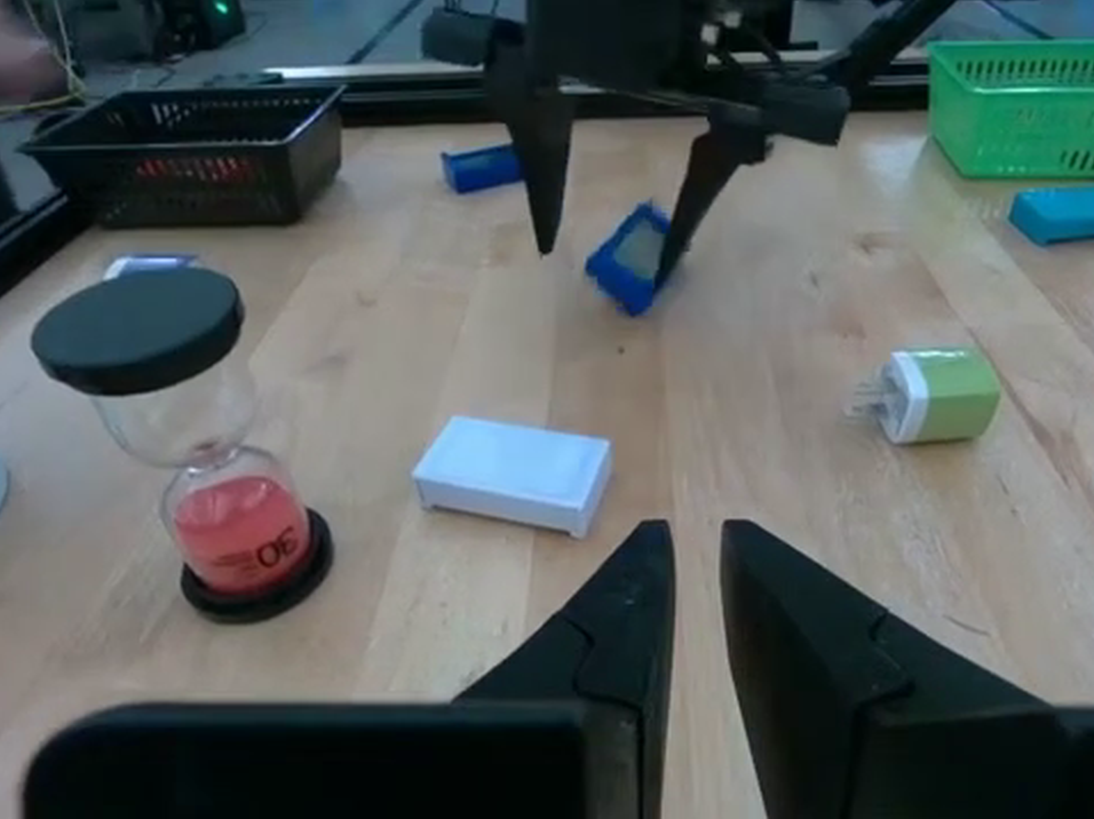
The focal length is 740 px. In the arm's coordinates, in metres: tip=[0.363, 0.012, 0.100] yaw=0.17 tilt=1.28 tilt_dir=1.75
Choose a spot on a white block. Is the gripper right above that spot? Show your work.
White block: pixel (506, 472)
Where the gripper would land: below the picture
Error right in the picture ≈ -0.052 m
Error up in the picture ≈ 0.112 m
Picture right, in the arm's axes = (cos(yaw), sin(yaw)) = (cos(0.17), sin(0.17)) = (0.986, 0.169)
Picture up, in the arm's axes = (-sin(yaw), cos(yaw)) = (-0.169, 0.986)
Move = error right · picture right + error up · picture up = -0.052 · (0.986, 0.169) + 0.112 · (-0.169, 0.986) = (-0.070, 0.102) m
Target = tip + move = (0.363, 0.012) + (-0.070, 0.102) = (0.293, 0.114) m
Length of the move = √((-0.070)² + 0.102²) = 0.124 m
Lined up (within 0.02 m)? 0.124 ≥ 0.02, so no
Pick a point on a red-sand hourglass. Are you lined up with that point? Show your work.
Red-sand hourglass: pixel (136, 342)
Where the gripper would land: below the picture
Error right in the picture ≈ -0.122 m
Error up in the picture ≈ 0.070 m
Picture right, in the arm's axes = (cos(yaw), sin(yaw)) = (cos(0.17), sin(0.17)) = (0.986, 0.169)
Picture up, in the arm's axes = (-sin(yaw), cos(yaw)) = (-0.169, 0.986)
Move = error right · picture right + error up · picture up = -0.122 · (0.986, 0.169) + 0.070 · (-0.169, 0.986) = (-0.132, 0.048) m
Target = tip + move = (0.363, 0.012) + (-0.132, 0.048) = (0.231, 0.060) m
Length of the move = √((-0.132)² + 0.048²) = 0.140 m
Lined up (within 0.02 m)? 0.140 ≥ 0.02, so no
